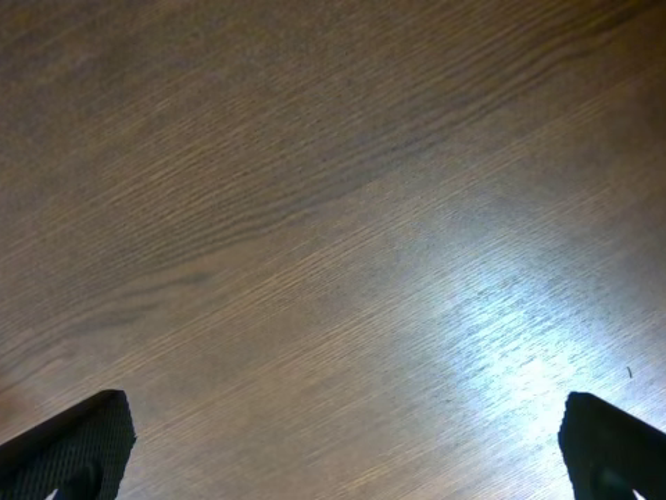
Prompt: Which one's further back, point column 564, row 129 or point column 82, row 409?
Response: point column 564, row 129

Prompt: What distance separates point column 656, row 284 from the camera?
Response: 30.4cm

Prompt: Give the depth of point column 272, row 164 relative to the camera.
Response: 26.1cm

